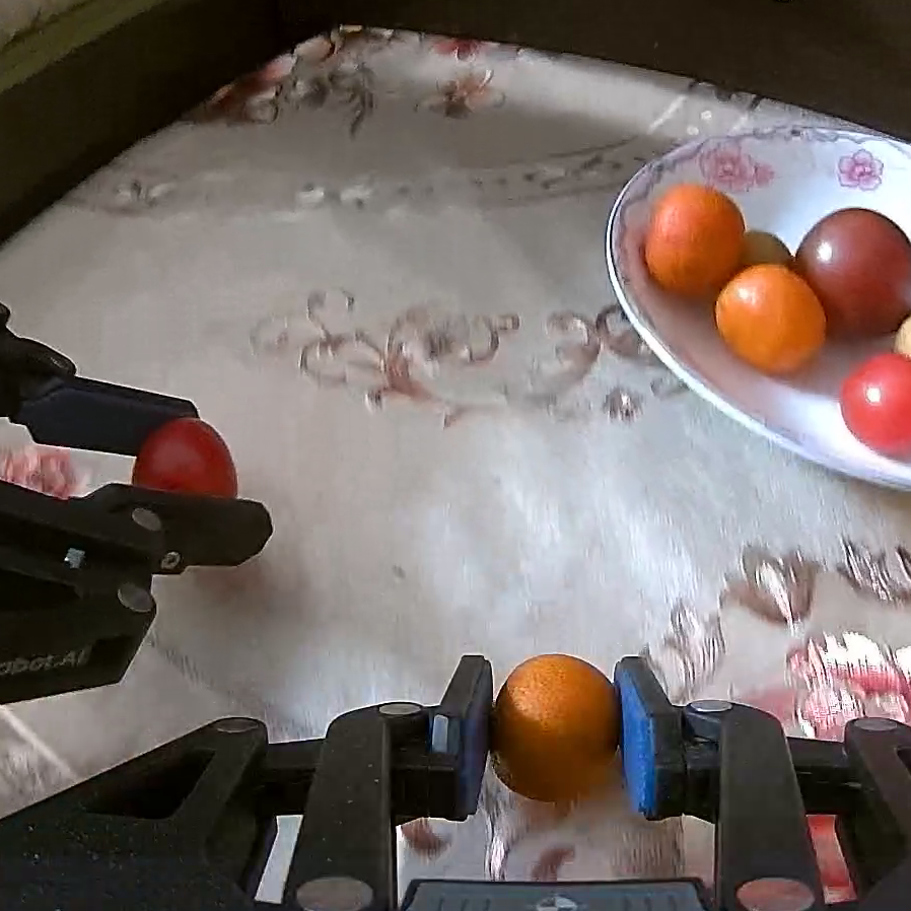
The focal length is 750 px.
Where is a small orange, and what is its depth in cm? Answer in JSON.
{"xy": [768, 310], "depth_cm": 21.0}
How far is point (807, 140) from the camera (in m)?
0.273
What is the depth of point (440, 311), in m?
0.259
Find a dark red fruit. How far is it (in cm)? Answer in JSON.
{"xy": [182, 458], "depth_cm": 17.7}
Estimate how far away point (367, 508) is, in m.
0.212
